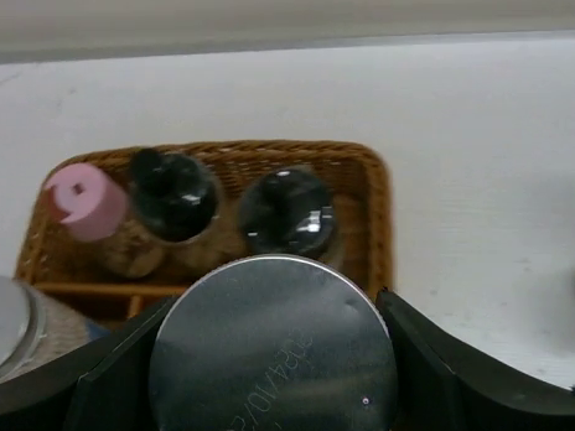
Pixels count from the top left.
For this image, determine the depth of the silver-lidded bottle at column 273, row 401. Use cm. Leave out the unit.
10.3
Work out whether the point at column 304, row 135 or the point at column 201, row 356 is the more distant one.
point at column 304, row 135
camera-to-point at column 117, row 99 minus camera-to-point at column 244, row 336? Use cm. Leave out the unit.
42.9
Between the point at column 268, row 45 and the point at column 496, row 119, which is nearer the lens?
point at column 496, row 119
